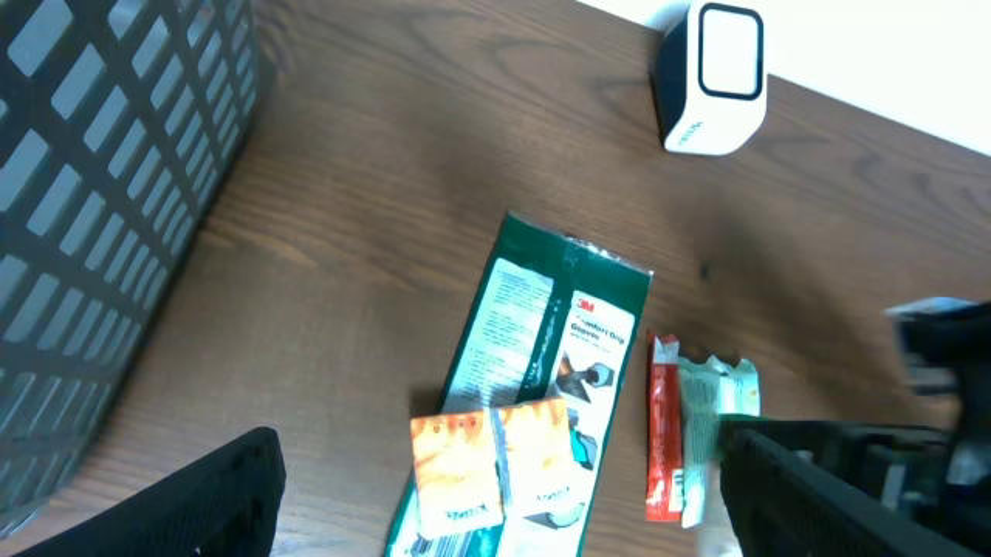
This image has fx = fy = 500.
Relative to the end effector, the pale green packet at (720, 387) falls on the right.
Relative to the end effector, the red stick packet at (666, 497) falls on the right.
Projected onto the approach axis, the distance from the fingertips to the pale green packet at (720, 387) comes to 26.2 centimetres.
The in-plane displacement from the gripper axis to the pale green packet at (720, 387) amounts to 18.2 centimetres right and 19.0 centimetres down.
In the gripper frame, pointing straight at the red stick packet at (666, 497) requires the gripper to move down.
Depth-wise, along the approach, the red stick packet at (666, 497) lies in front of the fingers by 20.9 centimetres.
